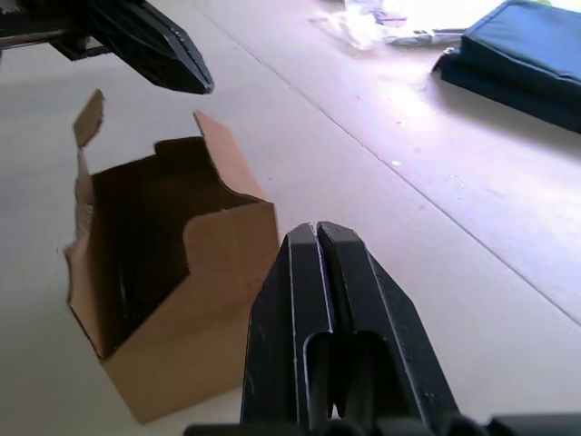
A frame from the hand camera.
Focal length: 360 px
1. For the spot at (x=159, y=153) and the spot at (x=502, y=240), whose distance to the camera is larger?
The spot at (x=502, y=240).
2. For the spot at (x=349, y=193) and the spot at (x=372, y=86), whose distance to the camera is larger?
The spot at (x=372, y=86).
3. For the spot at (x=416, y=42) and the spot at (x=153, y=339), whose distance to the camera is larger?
The spot at (x=416, y=42).
